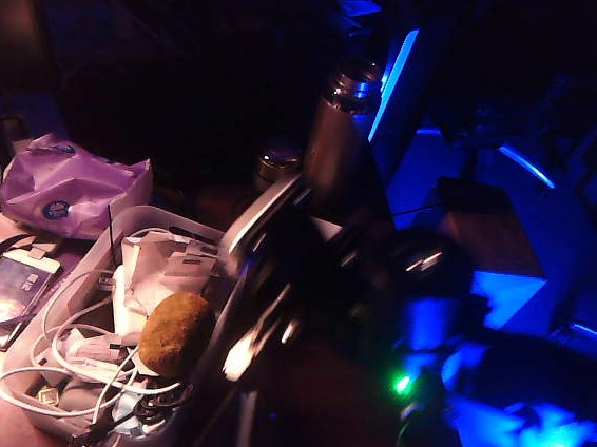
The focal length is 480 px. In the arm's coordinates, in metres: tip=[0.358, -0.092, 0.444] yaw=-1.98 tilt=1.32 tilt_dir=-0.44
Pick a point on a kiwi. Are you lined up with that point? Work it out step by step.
Kiwi: pixel (174, 333)
Spot straight below the gripper: below the picture
Gap right in the picture ~ -0.052 m
Gap up in the picture ~ 0.171 m
Picture right, in the arm's axes = (cos(yaw), sin(yaw)) = (cos(-1.98), sin(-1.98)) = (-0.398, -0.917)
Picture up, in the arm's axes = (-sin(yaw), cos(yaw)) = (0.917, -0.398)
Move = gap right * picture right + gap up * picture up = -0.052 * (-0.398, -0.917) + 0.171 * (0.917, -0.398) = (0.178, -0.020) m
Target = tip + move = (0.358, -0.092) + (0.178, -0.020) = (0.536, -0.112) m
Distance to move = sqrt(0.178**2 + (-0.020)**2) = 0.179 m
Lined up (within 0.02 m)? 0.179 >= 0.02, so no
